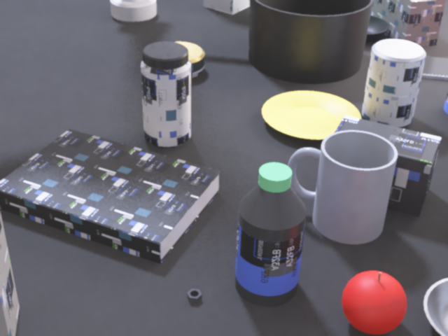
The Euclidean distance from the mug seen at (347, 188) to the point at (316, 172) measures 0.158 m.
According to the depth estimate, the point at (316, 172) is 0.865 m from the camera.
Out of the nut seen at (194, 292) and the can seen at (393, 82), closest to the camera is the nut.
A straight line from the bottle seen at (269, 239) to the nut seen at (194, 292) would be 0.110 m long.
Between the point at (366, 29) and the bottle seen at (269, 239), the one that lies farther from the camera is the point at (366, 29).
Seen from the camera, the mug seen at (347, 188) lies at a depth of 0.708 m.
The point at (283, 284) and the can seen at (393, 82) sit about 0.395 m from each other.
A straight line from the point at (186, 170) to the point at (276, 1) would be 0.498 m long.
